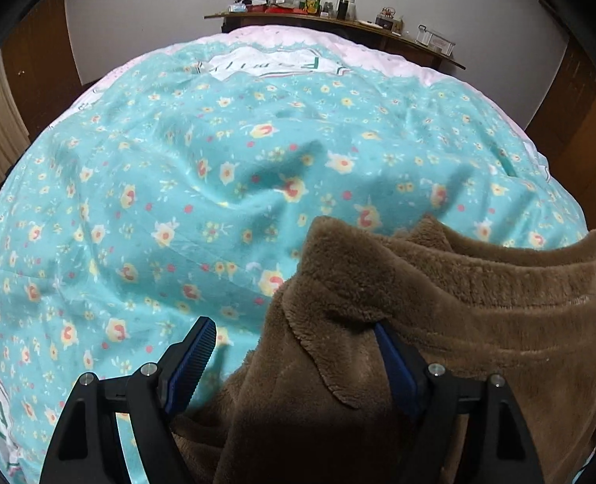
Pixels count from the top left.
the surface at (454,233)–the surface at (128,292) distance: 7.5 inches
the surface at (238,335) z distance from camera: 4.8 inches
Distance (the surface at (349,254), the surface at (440,316)): 2.1 inches
the surface at (349,254) z distance from camera: 3.4 inches
the surface at (303,226) depth (from camera): 4.9 inches
depth reading for the surface at (128,292): 4.5 inches
foreground pick, the surface at (392,139) vs the surface at (454,233): the surface at (454,233)
the surface at (440,316) depth value: 3.6 inches
